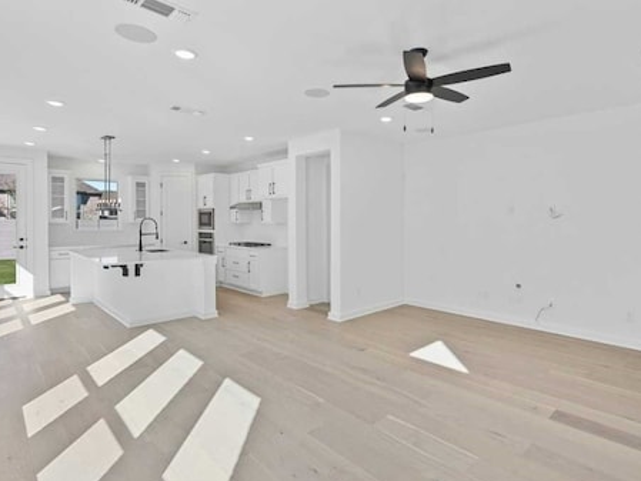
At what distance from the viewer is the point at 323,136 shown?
566 centimetres

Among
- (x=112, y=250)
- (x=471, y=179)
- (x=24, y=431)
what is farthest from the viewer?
(x=112, y=250)

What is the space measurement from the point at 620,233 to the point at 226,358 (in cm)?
450

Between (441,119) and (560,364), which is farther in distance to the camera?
(441,119)

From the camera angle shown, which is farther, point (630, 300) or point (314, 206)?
point (314, 206)

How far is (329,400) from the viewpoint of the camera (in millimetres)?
3158

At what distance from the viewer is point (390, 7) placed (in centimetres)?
228

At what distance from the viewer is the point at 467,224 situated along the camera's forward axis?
5.70 meters

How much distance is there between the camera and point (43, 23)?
8.65ft

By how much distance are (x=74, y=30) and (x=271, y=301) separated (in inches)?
191

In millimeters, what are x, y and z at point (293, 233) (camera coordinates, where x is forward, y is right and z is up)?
(6105, -389, 119)

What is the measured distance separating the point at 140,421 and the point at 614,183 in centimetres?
515

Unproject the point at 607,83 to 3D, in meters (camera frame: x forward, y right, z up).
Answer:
(3.47, 2.69, 1.47)

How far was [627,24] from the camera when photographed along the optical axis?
2.38m

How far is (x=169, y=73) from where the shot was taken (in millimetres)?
3479

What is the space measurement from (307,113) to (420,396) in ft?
10.7

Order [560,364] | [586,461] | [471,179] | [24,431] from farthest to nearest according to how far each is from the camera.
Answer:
[471,179], [560,364], [24,431], [586,461]

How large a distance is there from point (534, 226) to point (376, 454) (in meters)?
3.84

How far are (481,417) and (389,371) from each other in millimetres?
1013

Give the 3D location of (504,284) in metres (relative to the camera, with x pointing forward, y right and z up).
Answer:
(5.33, 2.54, -0.60)

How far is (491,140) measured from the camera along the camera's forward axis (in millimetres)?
5362

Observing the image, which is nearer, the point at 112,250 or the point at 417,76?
the point at 417,76

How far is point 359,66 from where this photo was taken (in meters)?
3.16
